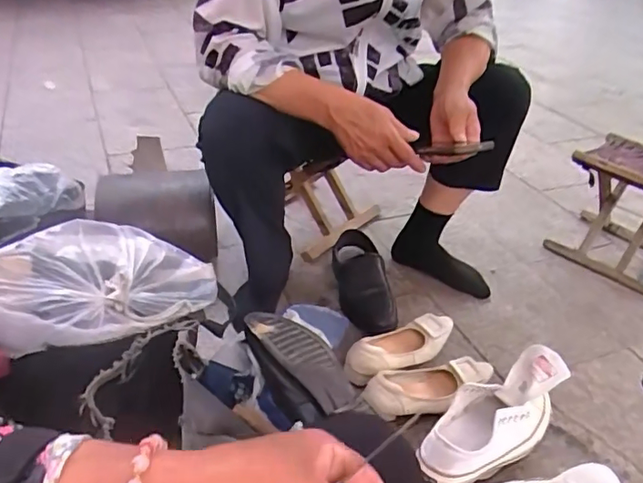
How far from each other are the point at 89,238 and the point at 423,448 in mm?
548

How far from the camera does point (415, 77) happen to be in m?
0.958

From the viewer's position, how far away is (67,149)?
1679mm

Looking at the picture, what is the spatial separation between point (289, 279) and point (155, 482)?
900mm

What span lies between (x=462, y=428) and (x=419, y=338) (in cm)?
22.0

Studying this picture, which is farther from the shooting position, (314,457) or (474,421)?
(474,421)

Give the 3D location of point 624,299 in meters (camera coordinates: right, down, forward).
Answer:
(0.665, 0.127, 1.191)

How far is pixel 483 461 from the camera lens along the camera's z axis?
2.393 ft

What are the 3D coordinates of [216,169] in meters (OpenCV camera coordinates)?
(-0.183, -0.124, 0.943)

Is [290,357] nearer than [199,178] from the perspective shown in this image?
Yes

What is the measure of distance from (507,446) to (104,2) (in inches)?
100.46

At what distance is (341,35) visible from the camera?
2.685 ft

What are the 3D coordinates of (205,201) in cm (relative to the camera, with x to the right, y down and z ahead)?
(-25.0, -8.5, 116.6)

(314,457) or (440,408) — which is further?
(440,408)

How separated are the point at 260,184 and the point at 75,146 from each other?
39.18 inches

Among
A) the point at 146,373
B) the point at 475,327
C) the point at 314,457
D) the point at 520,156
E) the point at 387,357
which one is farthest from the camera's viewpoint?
the point at 520,156

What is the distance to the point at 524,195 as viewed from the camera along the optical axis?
1.466 metres

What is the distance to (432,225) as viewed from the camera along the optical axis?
113.8 cm

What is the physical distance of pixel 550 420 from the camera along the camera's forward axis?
87.4 centimetres

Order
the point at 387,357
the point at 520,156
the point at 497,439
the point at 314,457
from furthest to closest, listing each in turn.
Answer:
the point at 520,156 → the point at 387,357 → the point at 497,439 → the point at 314,457

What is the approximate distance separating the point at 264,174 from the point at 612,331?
83.3 cm

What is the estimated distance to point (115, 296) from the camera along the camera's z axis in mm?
698

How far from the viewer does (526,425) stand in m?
0.796
